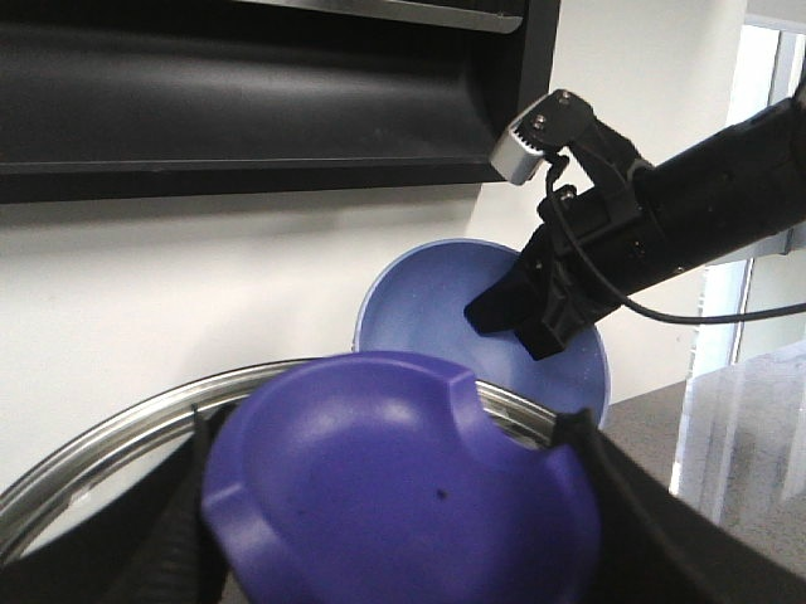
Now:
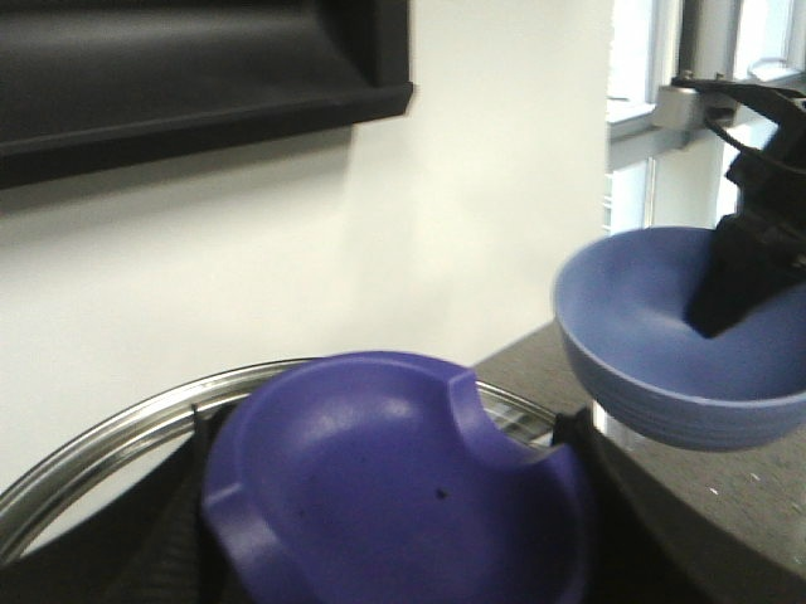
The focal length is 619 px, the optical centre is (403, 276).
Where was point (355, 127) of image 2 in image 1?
[482, 186]
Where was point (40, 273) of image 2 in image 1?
[218, 265]
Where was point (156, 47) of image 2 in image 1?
[343, 101]
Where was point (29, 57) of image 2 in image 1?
[254, 98]
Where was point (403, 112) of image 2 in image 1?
[526, 177]
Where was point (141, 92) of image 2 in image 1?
[327, 134]
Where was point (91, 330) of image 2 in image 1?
[244, 318]
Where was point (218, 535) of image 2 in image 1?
on the gripper
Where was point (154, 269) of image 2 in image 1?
[300, 278]
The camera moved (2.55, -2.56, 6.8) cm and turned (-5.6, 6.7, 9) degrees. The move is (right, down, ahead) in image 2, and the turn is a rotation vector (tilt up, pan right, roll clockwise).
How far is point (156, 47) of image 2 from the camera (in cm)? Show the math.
In image 1: (343, 101)
Lens distortion: small
With the camera's turn undone = (343, 101) rotated by (5.6, -6.7, -9) degrees = (232, 47)
Disparity in x = 232 - 156 = 76 px
Pixels from centre = 232 - 403 = -171 px
Depth = (focal length * move right - pixels from centre * move ahead) / disparity = (619 * 2.55 - (-171) * 6.8) / 76 = (1578.45 - (-1162.8)) / 76 = 2741.25 / 76 = 36.1 cm
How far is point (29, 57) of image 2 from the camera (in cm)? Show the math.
In image 1: (254, 98)
Lens distortion: small
With the camera's turn undone = (254, 98) rotated by (5.6, -6.7, -9) degrees = (135, 56)
Disparity in x = 135 - 29 = 106 px
Pixels from centre = 135 - 403 = -268 px
Depth = (focal length * move right - pixels from centre * move ahead) / disparity = (619 * 2.55 - (-268) * 6.8) / 106 = (1578.45 - (-1822.4)) / 106 = 3400.85 / 106 = 32.1 cm
